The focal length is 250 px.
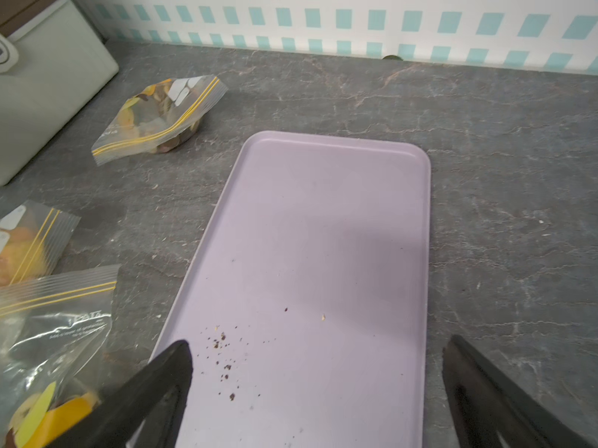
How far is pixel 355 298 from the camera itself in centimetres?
27.5

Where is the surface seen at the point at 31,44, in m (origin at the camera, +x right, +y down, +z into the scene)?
(-0.432, -0.272, 0.425)

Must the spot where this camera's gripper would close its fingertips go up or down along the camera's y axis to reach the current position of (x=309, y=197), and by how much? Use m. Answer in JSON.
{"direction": "up", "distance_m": 0.083}

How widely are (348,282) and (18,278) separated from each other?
0.412m

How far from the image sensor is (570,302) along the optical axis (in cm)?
23.8

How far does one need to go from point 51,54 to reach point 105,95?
9.5cm

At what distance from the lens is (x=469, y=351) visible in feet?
0.266

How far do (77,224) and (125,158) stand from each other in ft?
0.400

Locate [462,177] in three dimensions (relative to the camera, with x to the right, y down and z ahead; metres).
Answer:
(0.215, -0.057, 0.316)

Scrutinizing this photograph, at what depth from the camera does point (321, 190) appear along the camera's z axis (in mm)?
342

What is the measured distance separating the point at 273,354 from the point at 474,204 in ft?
0.943

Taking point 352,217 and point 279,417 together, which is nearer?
point 279,417

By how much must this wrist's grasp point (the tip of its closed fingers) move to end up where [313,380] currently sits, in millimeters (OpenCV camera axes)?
(8, 96, 154)

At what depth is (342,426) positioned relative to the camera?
9.08 inches

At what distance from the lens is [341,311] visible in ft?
0.894

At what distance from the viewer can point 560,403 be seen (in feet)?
0.688

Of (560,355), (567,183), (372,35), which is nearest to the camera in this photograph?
(560,355)

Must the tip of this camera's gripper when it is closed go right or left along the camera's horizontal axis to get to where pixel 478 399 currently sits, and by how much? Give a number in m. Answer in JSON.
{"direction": "right", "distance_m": 0.049}

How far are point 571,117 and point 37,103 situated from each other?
846mm

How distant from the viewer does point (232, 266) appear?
32.0cm

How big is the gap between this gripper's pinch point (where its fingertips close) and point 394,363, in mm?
187

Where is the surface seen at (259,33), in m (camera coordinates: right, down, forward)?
(-0.083, -0.387, 0.542)

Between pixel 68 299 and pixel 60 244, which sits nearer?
pixel 68 299

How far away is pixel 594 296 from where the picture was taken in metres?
0.236

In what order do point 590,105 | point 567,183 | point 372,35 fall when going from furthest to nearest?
point 372,35
point 590,105
point 567,183

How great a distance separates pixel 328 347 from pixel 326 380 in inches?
1.07

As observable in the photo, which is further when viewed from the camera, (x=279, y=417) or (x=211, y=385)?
(x=211, y=385)
